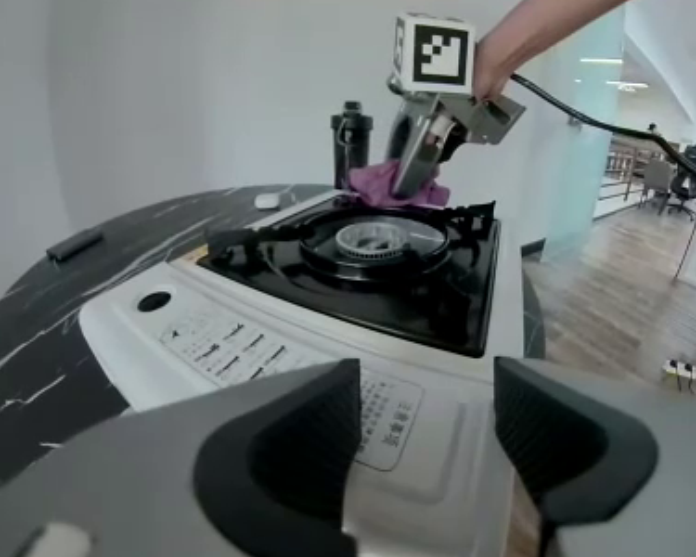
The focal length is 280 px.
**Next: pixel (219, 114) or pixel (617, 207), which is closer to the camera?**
pixel (219, 114)

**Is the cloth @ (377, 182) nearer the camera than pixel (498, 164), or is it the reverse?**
the cloth @ (377, 182)

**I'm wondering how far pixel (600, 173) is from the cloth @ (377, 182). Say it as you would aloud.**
two hundred forty-six centimetres

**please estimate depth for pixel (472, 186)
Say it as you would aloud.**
one hundred twenty-five centimetres

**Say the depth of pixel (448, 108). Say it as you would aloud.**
twenty-one centimetres

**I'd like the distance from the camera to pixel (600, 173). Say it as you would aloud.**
one hundred fifty-six centimetres

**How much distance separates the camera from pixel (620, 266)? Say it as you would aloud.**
one hundred fifty centimetres

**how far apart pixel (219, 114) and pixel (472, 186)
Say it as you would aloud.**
one hundred fourteen centimetres

